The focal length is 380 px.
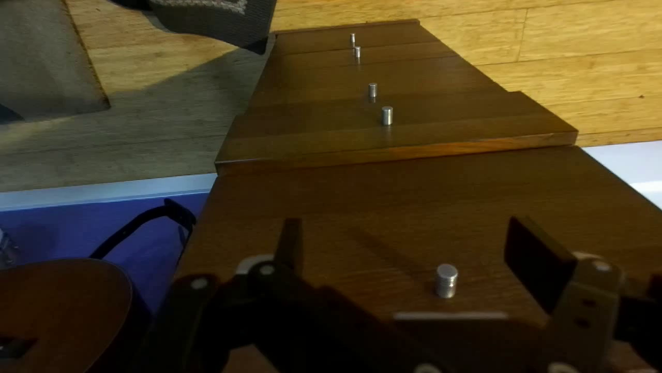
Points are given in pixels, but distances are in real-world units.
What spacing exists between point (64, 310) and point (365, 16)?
93.6 centimetres

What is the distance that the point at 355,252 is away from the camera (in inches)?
10.25

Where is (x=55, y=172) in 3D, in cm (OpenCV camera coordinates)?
(-89.5, -4.9, 122.5)

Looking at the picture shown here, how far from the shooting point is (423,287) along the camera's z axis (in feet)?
0.753

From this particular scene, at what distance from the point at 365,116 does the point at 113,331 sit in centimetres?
44.3

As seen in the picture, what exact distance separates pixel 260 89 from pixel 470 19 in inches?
28.94

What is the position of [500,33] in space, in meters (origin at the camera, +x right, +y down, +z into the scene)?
(0.466, -0.428, 1.053)

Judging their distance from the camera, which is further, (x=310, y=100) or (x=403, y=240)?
(x=310, y=100)

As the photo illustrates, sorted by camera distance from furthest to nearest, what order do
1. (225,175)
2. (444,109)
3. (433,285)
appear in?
(444,109), (225,175), (433,285)

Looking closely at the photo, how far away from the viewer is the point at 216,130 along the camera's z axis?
1.165m

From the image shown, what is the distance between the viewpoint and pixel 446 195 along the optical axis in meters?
0.311

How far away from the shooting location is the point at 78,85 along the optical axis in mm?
1086

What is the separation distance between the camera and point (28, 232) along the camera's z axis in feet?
3.495

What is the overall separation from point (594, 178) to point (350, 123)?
0.235 metres

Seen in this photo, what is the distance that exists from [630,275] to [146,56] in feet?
3.809

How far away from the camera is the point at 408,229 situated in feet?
0.913

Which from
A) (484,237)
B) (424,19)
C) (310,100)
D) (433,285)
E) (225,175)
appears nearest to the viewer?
(433,285)

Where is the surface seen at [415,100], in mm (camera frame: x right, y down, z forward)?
(105, -110, 479)

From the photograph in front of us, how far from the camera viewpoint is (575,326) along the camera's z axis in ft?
0.275

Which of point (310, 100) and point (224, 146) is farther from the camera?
point (310, 100)

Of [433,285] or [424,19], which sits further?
[424,19]

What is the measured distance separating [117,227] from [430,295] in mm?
1058

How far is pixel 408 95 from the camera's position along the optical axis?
0.498 m
